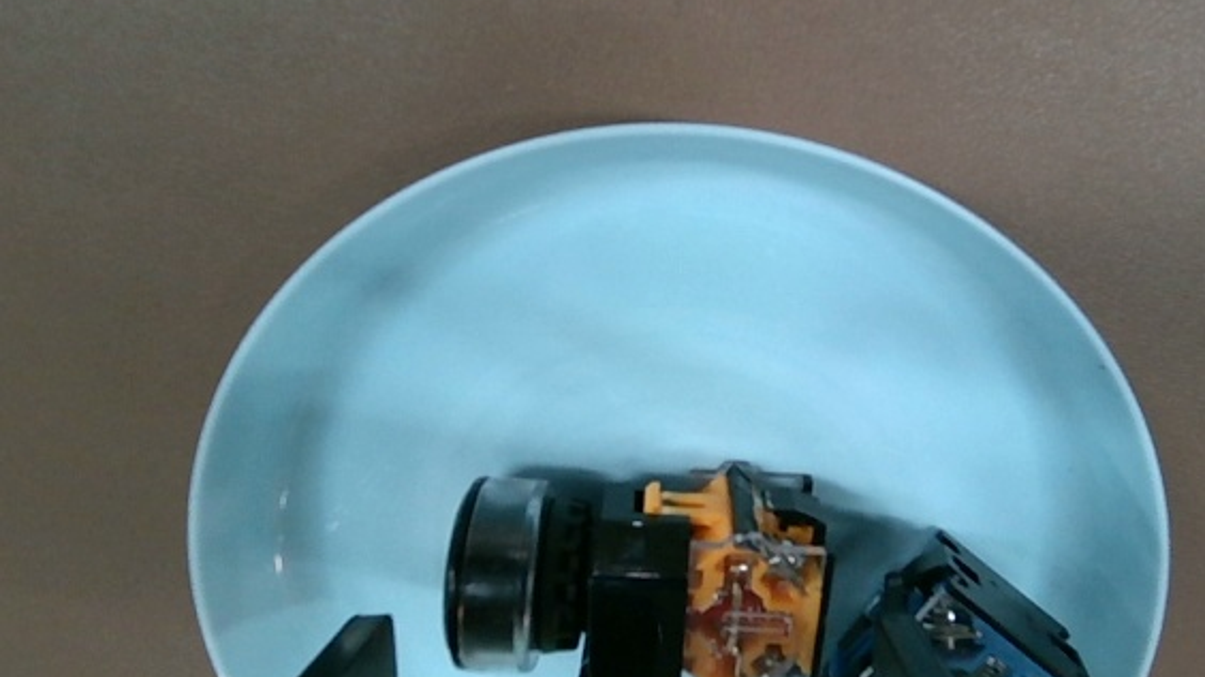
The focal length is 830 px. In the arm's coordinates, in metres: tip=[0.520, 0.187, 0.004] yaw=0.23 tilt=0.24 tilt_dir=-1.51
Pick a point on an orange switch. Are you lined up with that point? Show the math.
Orange switch: pixel (642, 590)
Spot straight below the gripper: (638, 629)
Offset right in the image ≈ 0.003 m
Offset up in the image ≈ 0.020 m
Image right, in the arm's axes = (cos(yaw), sin(yaw)) = (cos(0.23), sin(0.23)) = (0.974, 0.228)
Image up, in the arm's axes = (-sin(yaw), cos(yaw)) = (-0.228, 0.974)
Move = offset right · image right + offset up · image up = 0.003 · (0.974, 0.228) + 0.020 · (-0.228, 0.974) = (-0.002, 0.020) m
New position = tip + move = (0.520, 0.187) + (-0.002, 0.020) = (0.518, 0.207) m
Length of the move = √((-0.002)² + 0.020²) = 0.02010 m
Lined up (within 0.02 m)? 0.02010 ≥ 0.02, so no
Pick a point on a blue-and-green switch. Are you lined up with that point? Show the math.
Blue-and-green switch: pixel (988, 646)
Spot straight below the gripper: (638, 629)
Offset right in the image ≈ 0.065 m
Offset up in the image ≈ 0.003 m
Image right, in the arm's axes = (cos(yaw), sin(yaw)) = (cos(0.23), sin(0.23)) = (0.974, 0.228)
Image up, in the arm's axes = (-sin(yaw), cos(yaw)) = (-0.228, 0.974)
Move = offset right · image right + offset up · image up = 0.065 · (0.974, 0.228) + 0.003 · (-0.228, 0.974) = (0.063, 0.018) m
New position = tip + move = (0.520, 0.187) + (0.063, 0.018) = (0.583, 0.205) m
Length of the move = √(0.063² + 0.018²) = 0.066 m
Lined up (within 0.02 m)? 0.066 ≥ 0.02, so no
